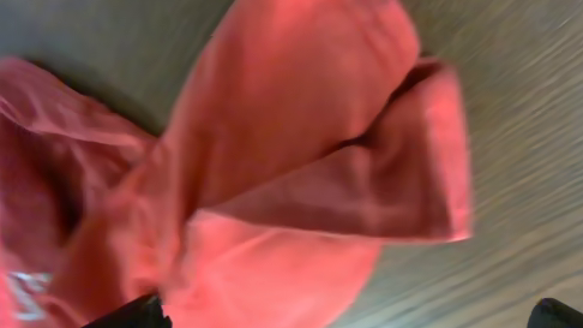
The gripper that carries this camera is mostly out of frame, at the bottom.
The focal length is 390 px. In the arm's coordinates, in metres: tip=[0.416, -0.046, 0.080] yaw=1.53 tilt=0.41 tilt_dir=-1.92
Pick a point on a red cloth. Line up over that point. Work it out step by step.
Red cloth: at (236, 215)
Where the gripper would land: (409, 219)
Offset right in the picture ≈ -0.072 m
Offset up in the picture ≈ -0.006 m
Picture right, in the arm's axes = (cos(yaw), sin(yaw)) = (cos(1.53), sin(1.53)) = (0.041, 0.999)
Picture up, in the arm's axes = (-sin(yaw), cos(yaw)) = (-0.999, 0.041)
Move = offset right × picture right + offset up × picture up = -0.072 × (0.041, 0.999) + (-0.006) × (-0.999, 0.041) = (0.003, -0.072) m
Target = tip + move = (0.416, -0.046) + (0.003, -0.072) = (0.419, -0.118) m
Distance to move = √(0.003² + (-0.072)²) = 0.072 m
Already lined up (within 0.02 m)? 0.072 ≥ 0.02, so no
